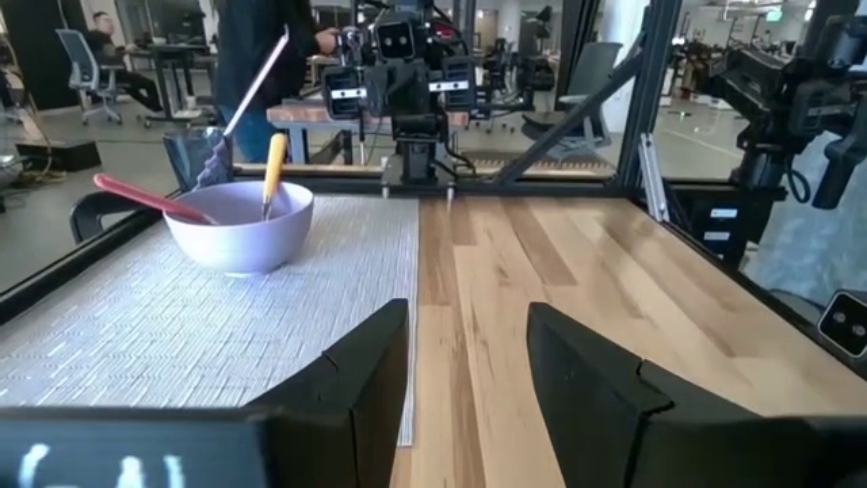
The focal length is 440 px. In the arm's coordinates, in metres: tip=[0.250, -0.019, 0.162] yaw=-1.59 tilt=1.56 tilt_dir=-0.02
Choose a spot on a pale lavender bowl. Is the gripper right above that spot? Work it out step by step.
Pale lavender bowl: pixel (245, 246)
Spot straight below the gripper: below the image
Offset right in the image ≈ -0.194 m
Offset up in the image ≈ 0.306 m
Image right, in the arm's axes = (cos(yaw), sin(yaw)) = (cos(-1.59), sin(-1.59)) = (-0.019, -1.000)
Image up, in the arm's axes = (-sin(yaw), cos(yaw)) = (1.000, -0.019)
Move = offset right * image right + offset up * image up = -0.194 * (-0.019, -1.000) + 0.306 * (1.000, -0.019) = (0.310, 0.188) m
Target = tip + move = (0.250, -0.019) + (0.310, 0.188) = (0.560, 0.169) m
Distance to move = sqrt(0.310^2 + 0.188^2) = 0.363 m
Lined up (within 0.02 m)? 0.363 >= 0.02, so no
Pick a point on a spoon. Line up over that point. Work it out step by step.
Spoon: pixel (113, 185)
Spot straight below the gripper: below the image
Offset right in the image ≈ -0.308 m
Offset up in the image ≈ 0.300 m
Image right, in the arm's axes = (cos(yaw), sin(yaw)) = (cos(-1.59), sin(-1.59)) = (-0.019, -1.000)
Image up, in the arm's axes = (-sin(yaw), cos(yaw)) = (1.000, -0.019)
Move = offset right * image right + offset up * image up = -0.308 * (-0.019, -1.000) + 0.300 * (1.000, -0.019) = (0.306, 0.302) m
Target = tip + move = (0.250, -0.019) + (0.306, 0.302) = (0.556, 0.283) m
Distance to move = sqrt(0.306^2 + 0.302^2) = 0.430 m
Lined up before moving (within 0.02 m)? 0.430 >= 0.02, so no
